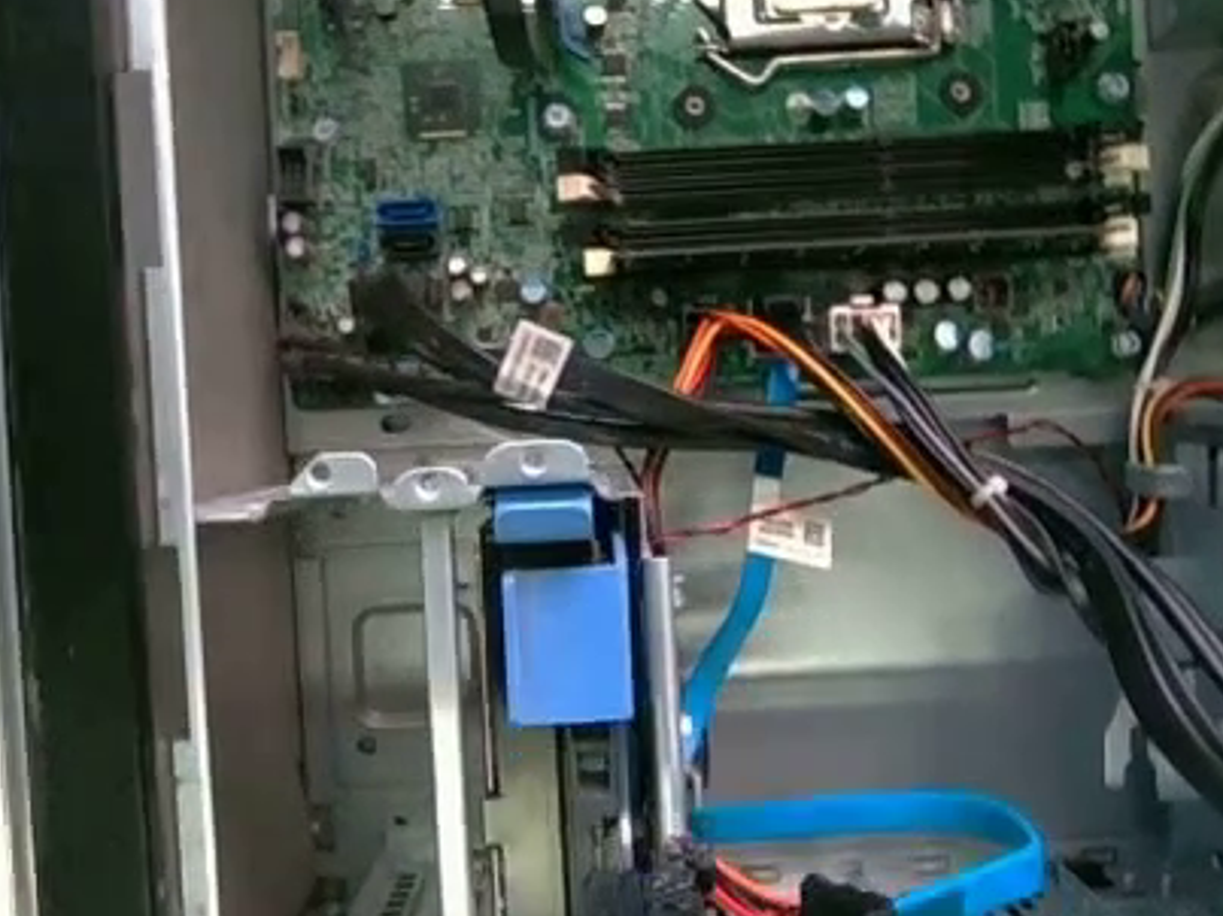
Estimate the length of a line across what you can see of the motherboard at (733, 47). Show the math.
Real span ≈ 24.3 cm
Endpoints: (271, 47), (1136, 47)
Span in pixels = 1136 − 271 = 865 px
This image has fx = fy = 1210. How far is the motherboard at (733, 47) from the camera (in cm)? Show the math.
Distance = focal length × real span / span in pixels = 1210 × 24.3 / 865 = 34.0 cm
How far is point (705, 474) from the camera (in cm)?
31.8
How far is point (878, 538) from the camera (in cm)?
35.8
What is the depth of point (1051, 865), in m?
0.355
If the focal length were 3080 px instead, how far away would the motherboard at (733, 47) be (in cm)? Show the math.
Distance = focal length × real span / span in pixels = 3080 × 24.3 / 865 = 86.5 cm
